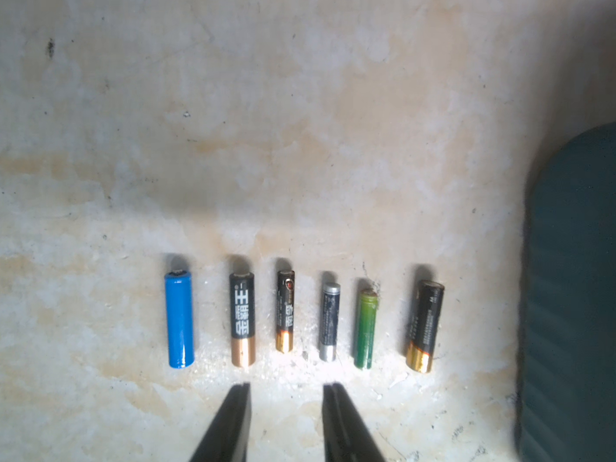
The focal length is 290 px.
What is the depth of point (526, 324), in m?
0.176
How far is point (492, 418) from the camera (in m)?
0.192
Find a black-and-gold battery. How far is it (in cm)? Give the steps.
Pixel: (285, 280)
Opposite edges: (284, 352), (286, 269)
Apparent span = √((286 - 284)² + (352 - 269)²) = 83 px
Real span ≈ 4.5 cm
Distance from the camera = focal length · real span / apparent span = 290 · 4.5 / 83 = 15.7 cm
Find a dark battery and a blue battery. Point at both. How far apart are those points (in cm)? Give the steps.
Dark battery: pixel (329, 288), depth ≈ 16.4 cm
Blue battery: pixel (178, 279), depth ≈ 15.4 cm
Difference across the image ≈ 8.1 cm
Depth difference = 16.4 - 15.4 = 1.0 cm
Straight-line distance = √(difference across the image² + depth difference²) = √(8.1² + 1.0²) = 8.2 cm
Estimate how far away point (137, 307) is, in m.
0.168
